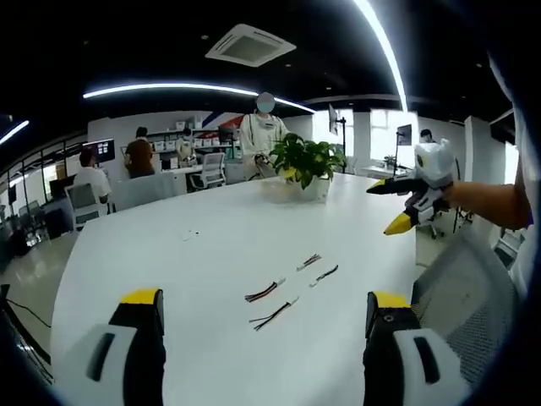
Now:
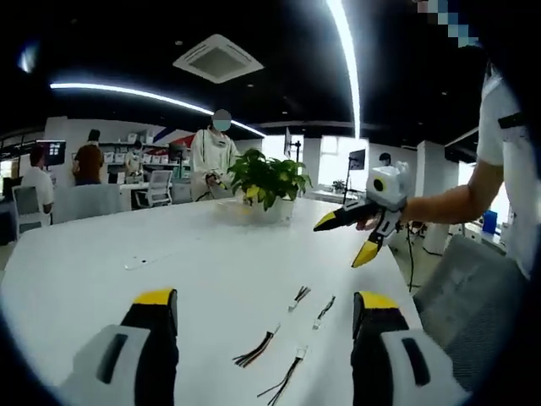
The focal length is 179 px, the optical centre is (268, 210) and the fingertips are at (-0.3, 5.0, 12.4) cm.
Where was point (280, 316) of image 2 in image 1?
[287, 273]
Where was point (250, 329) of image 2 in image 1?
[263, 279]
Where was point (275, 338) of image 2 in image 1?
[278, 288]
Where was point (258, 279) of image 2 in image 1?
[282, 246]
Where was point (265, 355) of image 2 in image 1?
[266, 297]
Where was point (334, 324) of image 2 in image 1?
[328, 286]
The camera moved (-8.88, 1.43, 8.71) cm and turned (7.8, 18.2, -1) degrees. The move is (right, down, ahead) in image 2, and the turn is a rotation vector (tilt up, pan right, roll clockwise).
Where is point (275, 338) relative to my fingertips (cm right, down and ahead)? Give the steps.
In image 1: (278, 288)
Lens distortion: significant, but it mostly cancels in the depth
With the camera's turn undone = (278, 288) rotated by (-7.8, -18.2, 1) degrees = (217, 322)
Disparity in x = 217 - 275 = -58 px
Pixels from centre = 217 - 268 = -51 px
Depth = (focal length * move right - pixels from centre * move ahead) / disparity = (179 * (-8.88) - (-51) * 8.71) / (-58) = (-1589.52 - (-444.21)) / (-58) = -1145.31 / (-58) = 19.7 cm
Right of the camera ~ 1.0 cm
Down from the camera ~ 17.4 cm
Offset = (right, down, depth) - fingertips = (1.0, 17.4, 19.7) - (-0.3, 5.0, 12.4) = (1.3, 12.4, 7.3) cm
Would closing now pinch that exact spot? no
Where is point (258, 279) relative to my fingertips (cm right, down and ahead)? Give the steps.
In image 1: (282, 246)
Lens distortion: small
With the camera's turn undone = (282, 246) rotated by (-7.8, -18.2, 1) degrees = (223, 274)
Disparity in x = 223 - 258 = -35 px
Pixels from centre = 223 - 268 = -45 px
Depth = (focal length * move right - pixels from centre * move ahead) / disparity = (179 * (-8.88) - (-45) * 8.71) / (-35) = (-1589.52 - (-391.95)) / (-35) = -1197.57 / (-35) = 34.2 cm
Right of the camera ~ -2.0 cm
Down from the camera ~ 14.0 cm
Offset = (right, down, depth) - fingertips = (-2.0, 14.0, 34.2) - (-0.3, 5.0, 12.4) = (-1.7, 9.0, 21.8) cm
Would closing now pinch that exact spot? no
